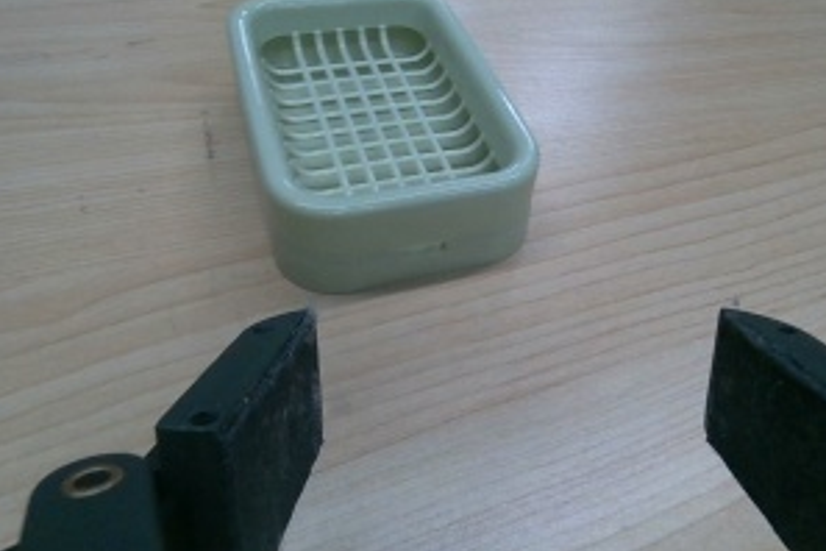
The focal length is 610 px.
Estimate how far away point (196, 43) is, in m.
0.260
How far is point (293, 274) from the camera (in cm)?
18.5
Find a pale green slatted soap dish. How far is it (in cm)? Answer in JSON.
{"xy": [390, 140], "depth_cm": 20.7}
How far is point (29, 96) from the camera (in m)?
0.229
